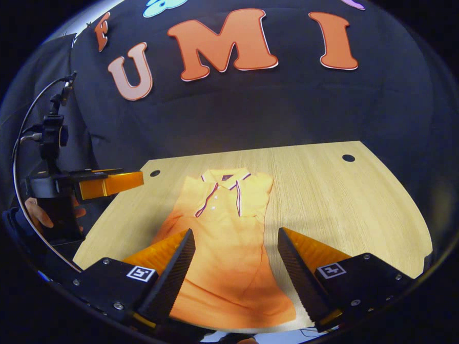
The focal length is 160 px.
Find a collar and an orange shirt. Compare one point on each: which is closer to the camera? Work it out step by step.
Collar: pixel (213, 175), depth ≈ 58.3 cm
Orange shirt: pixel (222, 275), depth ≈ 26.5 cm
Depths: 26.5 < 58.3
Closer: orange shirt
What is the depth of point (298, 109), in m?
0.559
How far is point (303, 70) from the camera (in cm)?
44.6
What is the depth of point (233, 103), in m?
0.580
